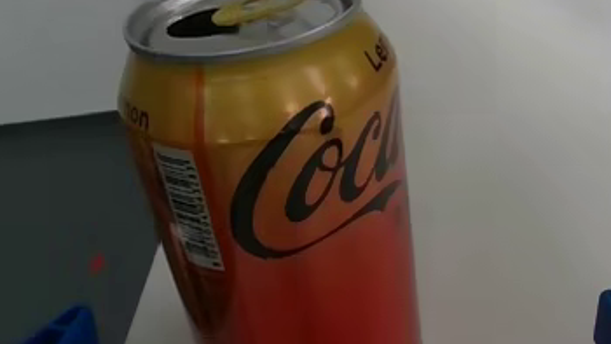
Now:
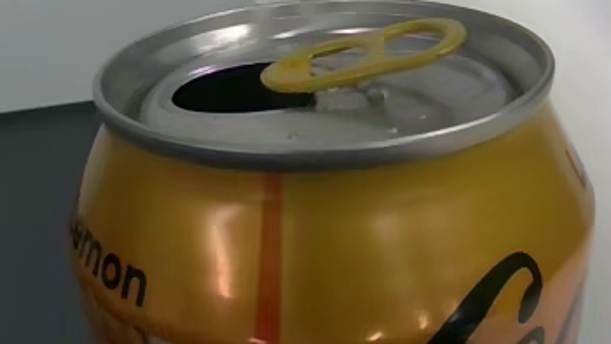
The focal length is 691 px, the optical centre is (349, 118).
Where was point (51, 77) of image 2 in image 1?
[29, 92]
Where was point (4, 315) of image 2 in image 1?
out of view
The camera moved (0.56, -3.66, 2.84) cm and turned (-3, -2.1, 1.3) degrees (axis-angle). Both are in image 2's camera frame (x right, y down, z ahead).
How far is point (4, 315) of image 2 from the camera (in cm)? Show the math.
In image 1: out of view, so can't triangulate
Estimated depth ≈ 126.1 cm
